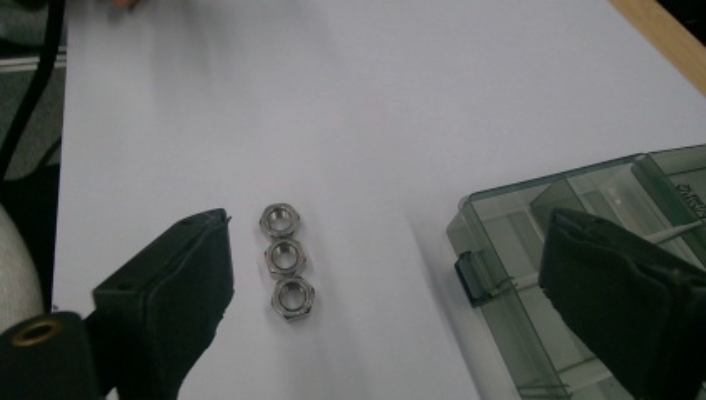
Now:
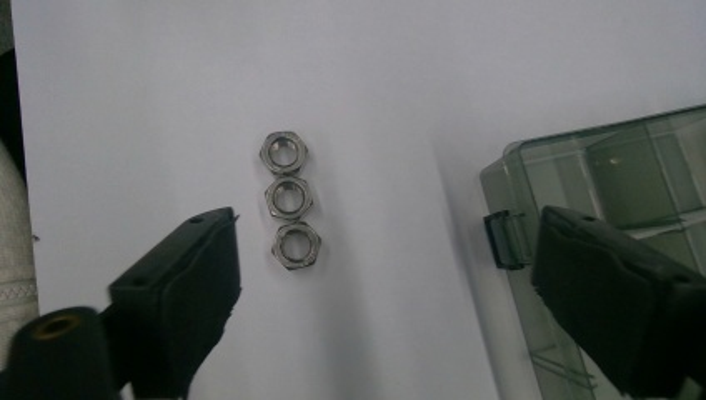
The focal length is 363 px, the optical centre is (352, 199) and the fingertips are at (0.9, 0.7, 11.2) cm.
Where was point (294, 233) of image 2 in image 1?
[290, 288]
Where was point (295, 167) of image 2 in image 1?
[290, 231]
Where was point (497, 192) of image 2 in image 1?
[460, 239]
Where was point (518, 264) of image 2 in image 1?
[487, 294]
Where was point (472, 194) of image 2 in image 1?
[442, 248]
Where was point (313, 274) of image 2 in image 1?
[309, 325]
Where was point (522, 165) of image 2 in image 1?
[474, 211]
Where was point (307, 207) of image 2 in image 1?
[300, 264]
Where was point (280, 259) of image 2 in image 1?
[279, 309]
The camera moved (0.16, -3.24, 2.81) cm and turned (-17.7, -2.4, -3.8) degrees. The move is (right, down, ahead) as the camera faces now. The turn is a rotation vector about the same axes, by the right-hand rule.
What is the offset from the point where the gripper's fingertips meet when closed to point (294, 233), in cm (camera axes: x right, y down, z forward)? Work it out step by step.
Same point in image 1: (290, 288)
Lens distortion: small
Corrected for the turn = (290, 288) rotated by (17.7, 2.4, 3.8) degrees = (305, 170)
Disparity in y = 170 - 233 = -63 px
Pixels from centre = 170 - 199 = -29 px
Depth = (focal length × move down - pixels from centre × move ahead) / disparity = (363 × (-3.24) - (-29) × 2.81) / (-63) = (-1176.12 - (-81.49)) / (-63) = -1094.63 / (-63) = 17.4 cm
Right of the camera = (x - centre x) × depth / focal length = (294 - 352) × 17.4 / 363 = -2.8 cm
Down from the camera = (y - centre y) × depth / focal length = (233 - 199) × 17.4 / 363 = 1.6 cm
From the fingertips = (right, down, depth) - fingertips = (-2.8, 1.6, 17.4) - (0.9, 0.7, 11.2) = (-3.7, 0.9, 6.2) cm
Between the fingers? no
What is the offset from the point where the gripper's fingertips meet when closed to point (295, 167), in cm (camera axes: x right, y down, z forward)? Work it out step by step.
Same point in image 1: (290, 231)
Lens distortion: small
Corrected for the turn = (290, 231) rotated by (17.7, 2.4, 3.8) degrees = (306, 114)
Disparity in y = 114 - 167 = -53 px
Pixels from centre = 114 - 199 = -85 px
Depth = (focal length × move down - pixels from centre × move ahead) / disparity = (363 × (-3.24) - (-85) × 2.81) / (-53) = (-1176.12 - (-238.85)) / (-53) = -937.27 / (-53) = 17.7 cm
Right of the camera = (x - centre x) × depth / focal length = (295 - 352) × 17.7 / 363 = -2.8 cm
Down from the camera = (y - centre y) × depth / focal length = (167 - 199) × 17.7 / 363 = -1.6 cm
From the fingertips = (right, down, depth) - fingertips = (-2.8, -1.6, 17.7) - (0.9, 0.7, 11.2) = (-3.7, -2.3, 6.5) cm
Between the fingers? no
